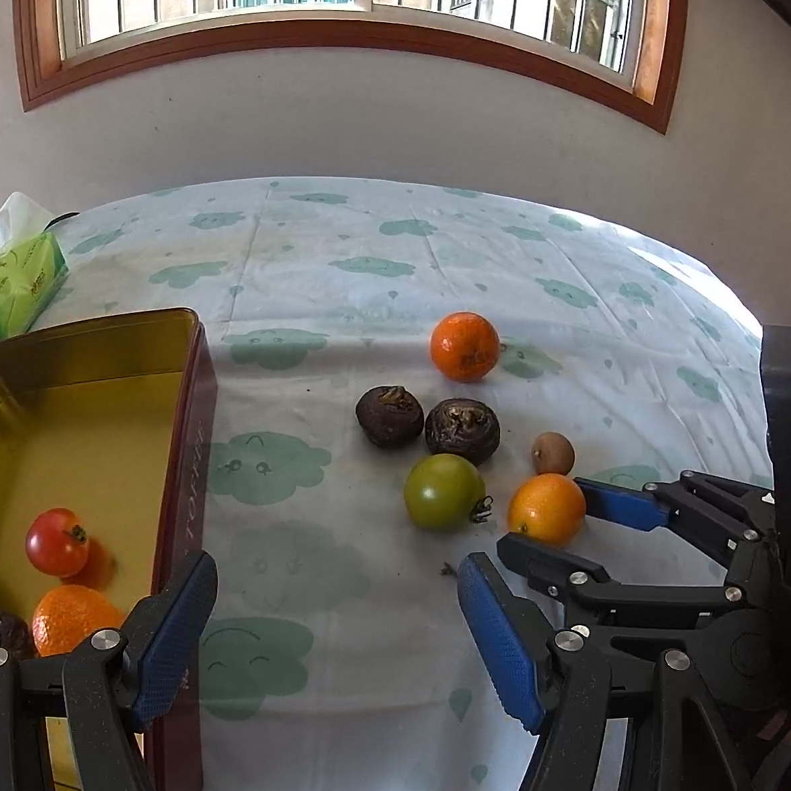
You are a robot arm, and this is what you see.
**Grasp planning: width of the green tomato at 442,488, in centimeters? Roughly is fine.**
4 centimeters.

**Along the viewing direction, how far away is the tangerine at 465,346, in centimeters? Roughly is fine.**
22 centimeters.

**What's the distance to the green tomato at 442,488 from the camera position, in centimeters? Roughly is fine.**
16 centimeters.

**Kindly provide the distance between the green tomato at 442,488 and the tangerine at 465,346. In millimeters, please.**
98 millimeters.

